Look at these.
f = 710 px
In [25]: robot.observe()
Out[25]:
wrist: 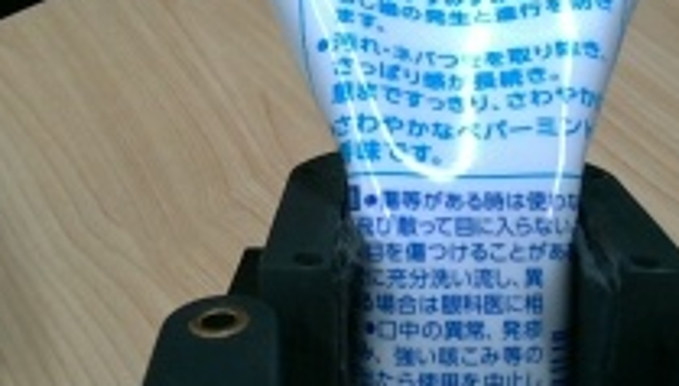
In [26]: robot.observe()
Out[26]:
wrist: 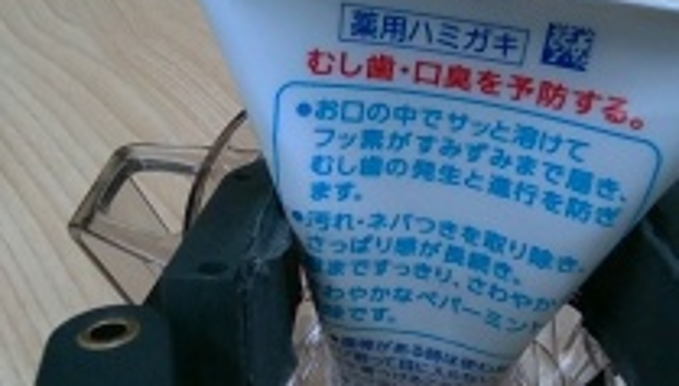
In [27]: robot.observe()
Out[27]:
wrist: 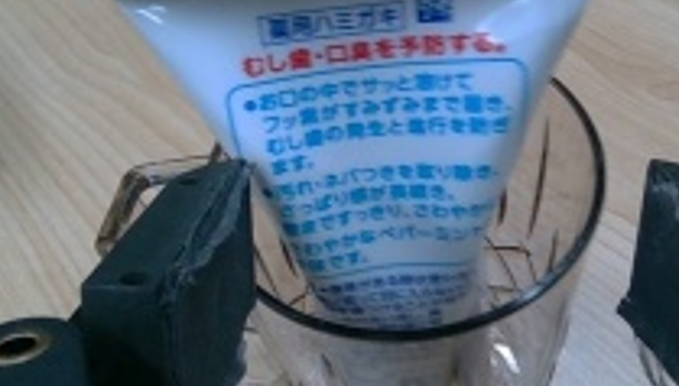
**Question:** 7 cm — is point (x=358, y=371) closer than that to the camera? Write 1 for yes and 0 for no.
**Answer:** 0

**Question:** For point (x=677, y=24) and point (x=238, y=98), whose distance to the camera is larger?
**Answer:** Point (x=677, y=24) is further away.

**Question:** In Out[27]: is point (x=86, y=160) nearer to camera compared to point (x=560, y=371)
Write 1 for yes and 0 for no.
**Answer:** 0

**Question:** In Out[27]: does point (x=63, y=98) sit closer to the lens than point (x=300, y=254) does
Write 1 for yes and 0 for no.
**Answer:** 0

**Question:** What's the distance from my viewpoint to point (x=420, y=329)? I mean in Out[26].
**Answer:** I'd estimate 8.8 cm.

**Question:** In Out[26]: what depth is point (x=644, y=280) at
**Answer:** 8.2 cm.

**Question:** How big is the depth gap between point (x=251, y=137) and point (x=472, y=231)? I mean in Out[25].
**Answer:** It's 26.4 cm farther away.

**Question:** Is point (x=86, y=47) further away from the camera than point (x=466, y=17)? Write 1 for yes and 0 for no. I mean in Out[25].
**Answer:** 1

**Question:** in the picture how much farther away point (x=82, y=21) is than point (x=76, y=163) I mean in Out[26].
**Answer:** 4.3 cm behind.

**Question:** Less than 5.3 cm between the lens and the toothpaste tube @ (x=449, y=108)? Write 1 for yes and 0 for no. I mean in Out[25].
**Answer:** 0

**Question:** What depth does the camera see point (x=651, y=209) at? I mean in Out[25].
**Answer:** It's 30.7 cm away.

